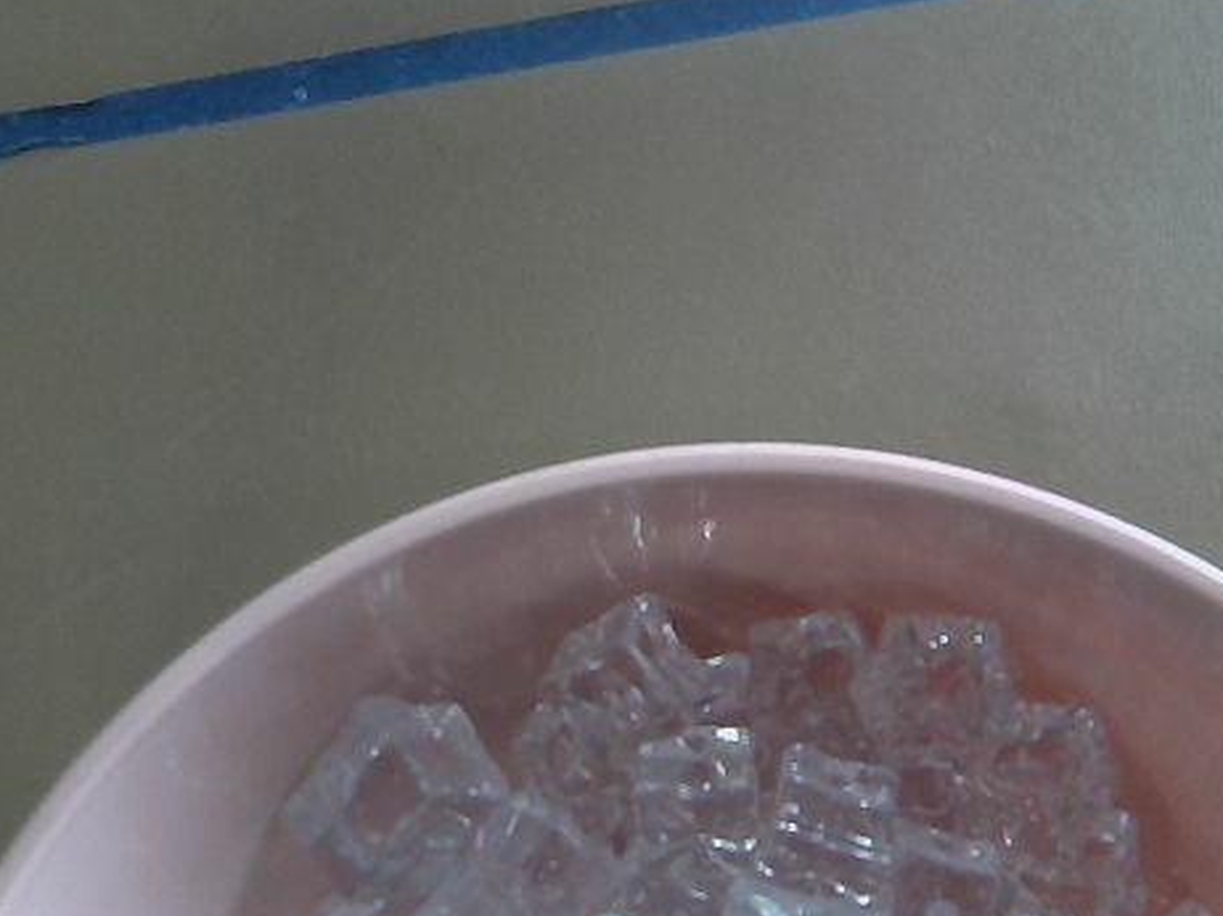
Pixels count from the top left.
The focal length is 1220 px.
Reading the photo right to left like a line of Arabic text, do you come to the ice at [395, 798] before or after the photo's centre?
[A] after
[B] before
=> [A] after
Would cropping away the right half of this picture keep the ice at [395, 798] in view?
[A] yes
[B] no
=> [A] yes
